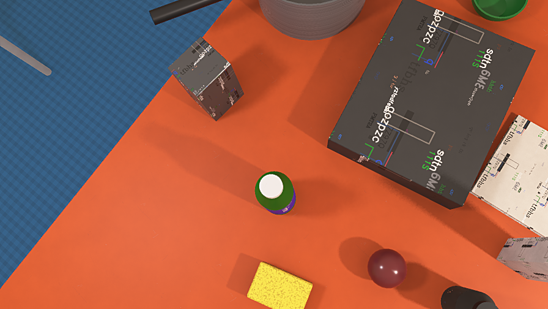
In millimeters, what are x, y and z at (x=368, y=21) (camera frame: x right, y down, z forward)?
(164, -230, 744)

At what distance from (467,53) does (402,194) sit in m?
0.237

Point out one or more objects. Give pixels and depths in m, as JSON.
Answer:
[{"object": "sponge", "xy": [279, 288], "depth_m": 0.634}, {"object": "bottle", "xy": [275, 192], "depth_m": 0.549}, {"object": "box", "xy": [207, 78], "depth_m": 0.612}, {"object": "ball", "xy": [387, 268], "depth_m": 0.602}]

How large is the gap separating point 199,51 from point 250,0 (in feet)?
0.685

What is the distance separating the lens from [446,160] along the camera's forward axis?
0.623 metres

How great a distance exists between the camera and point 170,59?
1.585 m

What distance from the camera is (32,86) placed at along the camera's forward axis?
161.3 cm

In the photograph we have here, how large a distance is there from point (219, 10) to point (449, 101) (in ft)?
3.836

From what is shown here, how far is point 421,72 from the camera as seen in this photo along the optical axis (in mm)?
654

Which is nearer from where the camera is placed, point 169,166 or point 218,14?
point 169,166

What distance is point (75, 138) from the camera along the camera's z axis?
155.3 cm

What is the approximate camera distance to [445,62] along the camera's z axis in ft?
2.145

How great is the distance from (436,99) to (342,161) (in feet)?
0.560

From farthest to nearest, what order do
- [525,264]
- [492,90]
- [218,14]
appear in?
1. [218,14]
2. [492,90]
3. [525,264]

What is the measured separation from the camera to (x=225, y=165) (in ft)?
2.339

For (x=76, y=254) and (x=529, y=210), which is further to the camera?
(x=76, y=254)

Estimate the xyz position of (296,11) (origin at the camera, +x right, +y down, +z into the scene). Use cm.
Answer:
(3.4, -21.9, 65.5)

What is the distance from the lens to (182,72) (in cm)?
61.8
